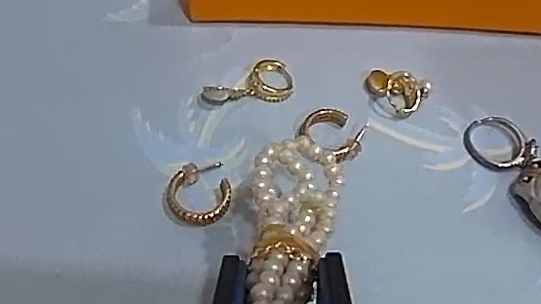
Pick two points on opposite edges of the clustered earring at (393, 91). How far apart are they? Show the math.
Real size ≈ 2.1 cm
Edge pixels: (365, 77), (420, 105)
Size in pixels = √((420 − 365)² + (105 − 77)²) = 62 px
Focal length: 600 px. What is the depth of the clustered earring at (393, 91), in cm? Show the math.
Depth = focal length × real size ÷ size in pixels = 600 × 2.1 ÷ 62 = 20.3 cm
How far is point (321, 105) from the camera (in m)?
0.193
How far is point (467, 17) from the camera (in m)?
0.217
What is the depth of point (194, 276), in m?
0.152
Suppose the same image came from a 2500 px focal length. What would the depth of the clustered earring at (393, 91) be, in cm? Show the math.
Depth = focal length × real size ÷ size in pixels = 2500 × 2.1 ÷ 62 = 84.7 cm
